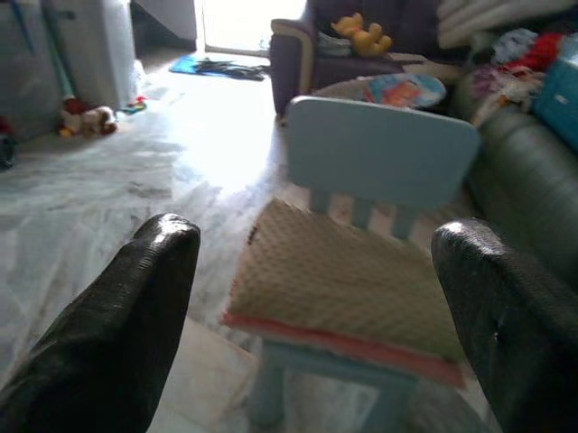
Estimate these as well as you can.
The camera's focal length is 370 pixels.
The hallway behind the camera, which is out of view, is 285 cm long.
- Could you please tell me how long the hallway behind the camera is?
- The hallway behind the camera is 285 cm long.
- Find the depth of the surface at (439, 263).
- 0.101 m
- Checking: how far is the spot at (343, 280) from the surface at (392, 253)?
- 0.137 m
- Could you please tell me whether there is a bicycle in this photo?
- No, there is no bicycle to be seen in the photo.
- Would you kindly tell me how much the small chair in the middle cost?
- Sorry, I can't tell its price.
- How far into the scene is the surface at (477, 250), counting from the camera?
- 0.084 m
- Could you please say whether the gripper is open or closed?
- The gripper is open, with its two fingers set well apart.
